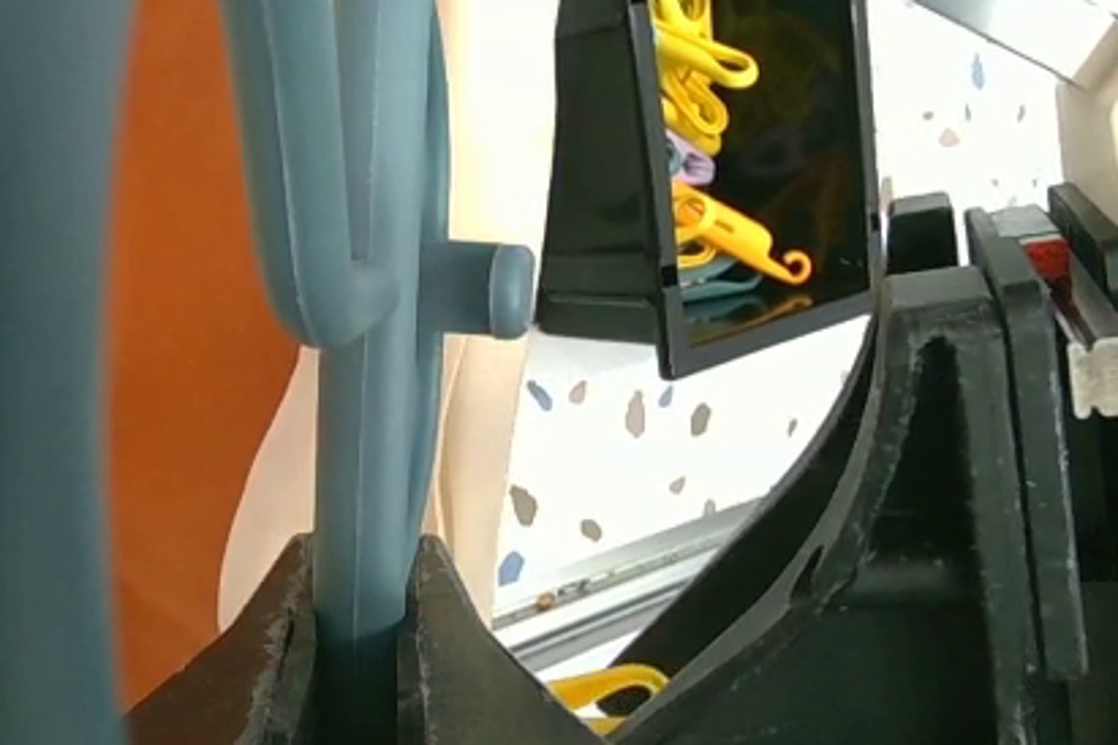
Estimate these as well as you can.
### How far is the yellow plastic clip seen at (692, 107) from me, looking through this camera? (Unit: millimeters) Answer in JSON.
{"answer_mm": 420}

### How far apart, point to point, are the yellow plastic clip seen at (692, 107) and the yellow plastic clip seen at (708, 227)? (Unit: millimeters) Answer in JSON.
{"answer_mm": 53}

